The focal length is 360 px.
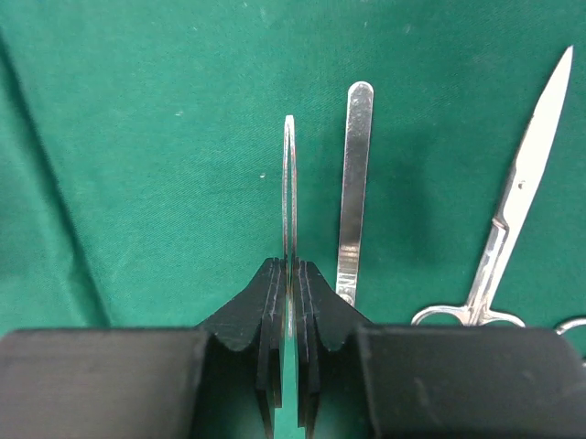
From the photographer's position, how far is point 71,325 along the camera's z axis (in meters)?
0.191

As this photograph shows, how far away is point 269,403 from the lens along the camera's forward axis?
72 millimetres

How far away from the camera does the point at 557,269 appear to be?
5.86 inches

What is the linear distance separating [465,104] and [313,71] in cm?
5.5

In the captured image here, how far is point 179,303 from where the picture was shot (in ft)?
0.590

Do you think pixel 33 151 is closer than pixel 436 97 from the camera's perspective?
No

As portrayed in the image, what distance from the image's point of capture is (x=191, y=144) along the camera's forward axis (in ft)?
0.475

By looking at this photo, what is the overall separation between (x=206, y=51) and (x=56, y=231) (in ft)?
0.362

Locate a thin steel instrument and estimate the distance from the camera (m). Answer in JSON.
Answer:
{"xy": [289, 183], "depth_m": 0.146}

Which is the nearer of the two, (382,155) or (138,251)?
(382,155)

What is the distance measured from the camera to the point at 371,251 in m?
0.155

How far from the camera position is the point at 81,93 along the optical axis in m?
0.141

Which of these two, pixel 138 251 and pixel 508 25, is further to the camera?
pixel 138 251

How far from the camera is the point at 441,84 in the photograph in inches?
4.92

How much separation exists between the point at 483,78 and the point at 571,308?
0.110 metres

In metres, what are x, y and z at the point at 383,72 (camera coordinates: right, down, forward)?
(0.032, -0.051, 0.126)

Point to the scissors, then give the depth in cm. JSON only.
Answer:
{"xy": [517, 210], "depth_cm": 14.0}

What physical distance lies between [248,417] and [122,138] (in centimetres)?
12.6

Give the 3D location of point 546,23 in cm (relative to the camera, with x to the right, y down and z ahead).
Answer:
(8.1, -6.2, 11.4)
